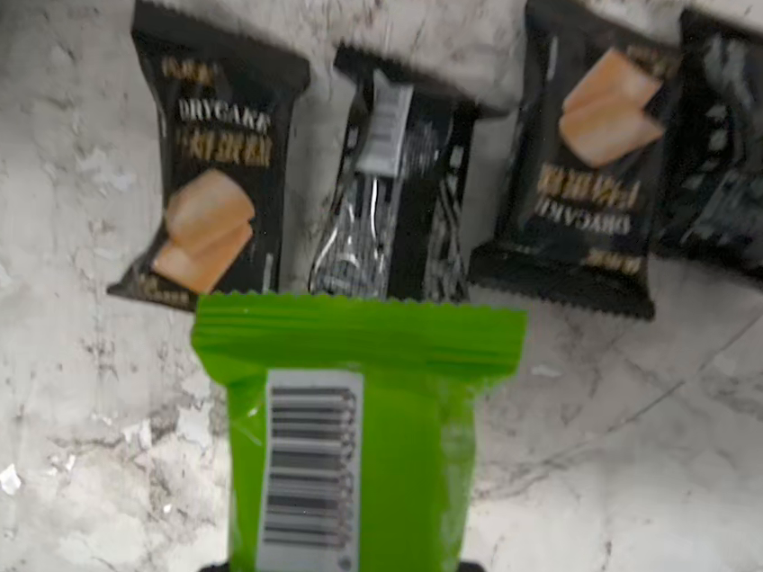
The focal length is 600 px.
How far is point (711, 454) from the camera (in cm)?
19.3
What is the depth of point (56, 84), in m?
0.188
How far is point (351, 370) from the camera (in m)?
0.088
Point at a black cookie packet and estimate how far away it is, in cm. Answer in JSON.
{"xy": [225, 84], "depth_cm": 17.0}
